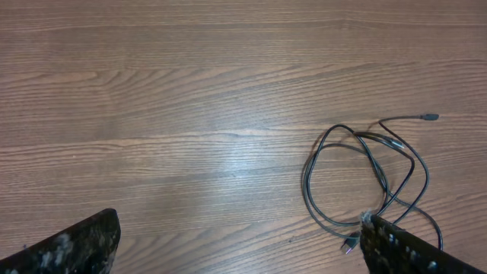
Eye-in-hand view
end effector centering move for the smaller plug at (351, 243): 188 millimetres to the right, 285 millimetres down
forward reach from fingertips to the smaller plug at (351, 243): 236 millimetres
